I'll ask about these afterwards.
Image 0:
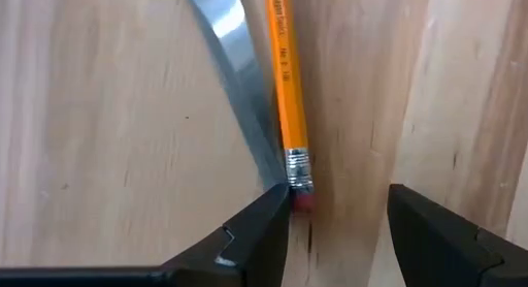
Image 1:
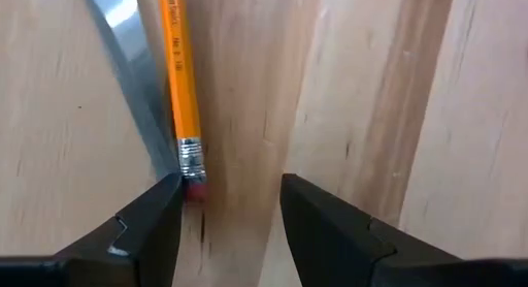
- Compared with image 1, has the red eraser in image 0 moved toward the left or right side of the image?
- right
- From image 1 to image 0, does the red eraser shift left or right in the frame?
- right
